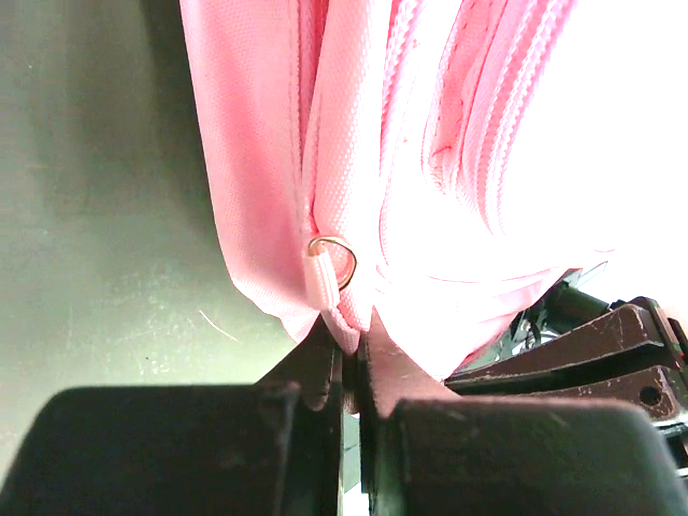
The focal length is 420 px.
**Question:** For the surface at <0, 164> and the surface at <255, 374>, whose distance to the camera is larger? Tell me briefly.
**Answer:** The surface at <255, 374>.

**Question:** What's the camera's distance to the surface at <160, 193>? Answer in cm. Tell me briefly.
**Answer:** The surface at <160, 193> sits about 13.1cm away.

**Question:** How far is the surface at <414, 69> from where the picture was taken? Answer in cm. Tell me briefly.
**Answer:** It's 9.3cm away.

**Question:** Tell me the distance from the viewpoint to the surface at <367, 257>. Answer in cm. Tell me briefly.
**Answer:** It's about 10.2cm away.

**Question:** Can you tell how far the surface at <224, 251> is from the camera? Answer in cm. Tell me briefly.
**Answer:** Roughly 12.6cm.

